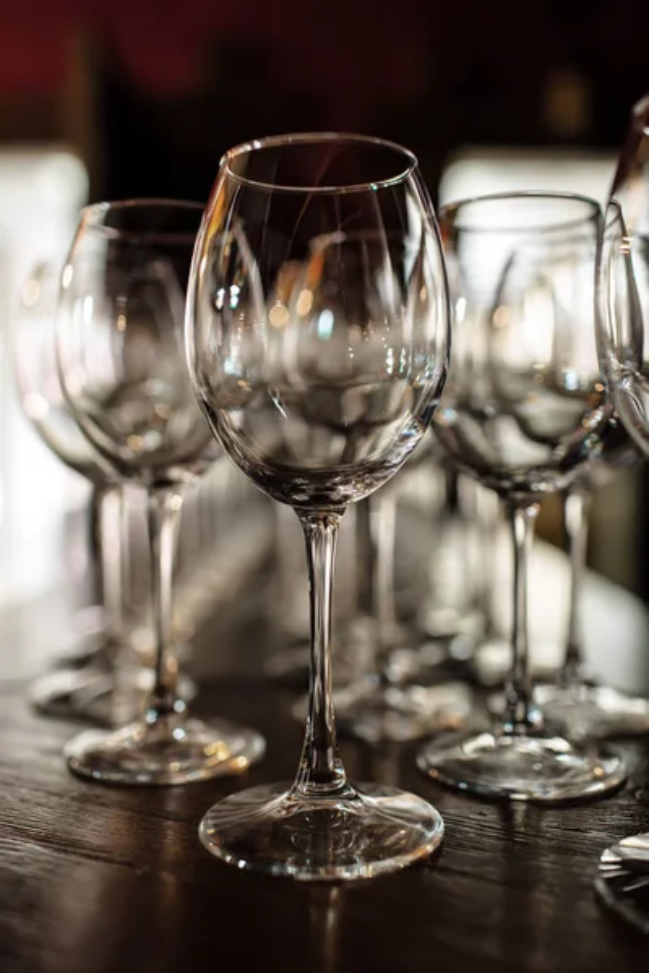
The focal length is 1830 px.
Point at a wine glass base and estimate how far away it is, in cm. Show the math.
Location: (322, 832)
Edges: (198, 832), (442, 832)
Size in the image = 442 - 198 = 244 px
Physical size ≈ 7.1 cm
Depth = focal length · physical size / size in the image = 1830 · 7.1 / 244 = 53.2 cm
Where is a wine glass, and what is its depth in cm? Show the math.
Location: (317, 432)
Edges: (317, 133), (330, 879)
Size in the image = √((330 - 317)² + (879 - 133)²) = 746 px
Physical size ≈ 22.4 cm
Depth = focal length · physical size / size in the image = 1830 · 22.4 / 746 = 54.9 cm
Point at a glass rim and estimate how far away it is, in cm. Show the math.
Location: (320, 140)
Edges: (221, 159), (417, 162)
Size in the image = √((417 - 221)² + (162 - 159)²) = 196 px
Physical size ≈ 6.0 cm
Depth = focal length · physical size / size in the image = 1830 · 6.0 / 196 = 56.0 cm
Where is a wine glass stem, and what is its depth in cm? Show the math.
Location: (322, 709)
Edges: (318, 797), (322, 514)
Size in the image = √((322 - 318)² + (797 - 514)²) = 283 px
Physical size ≈ 8.7 cm
Depth = focal length · physical size / size in the image = 1830 · 8.7 / 283 = 56.3 cm
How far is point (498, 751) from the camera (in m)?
0.62
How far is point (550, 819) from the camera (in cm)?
55.7
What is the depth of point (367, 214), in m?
0.55
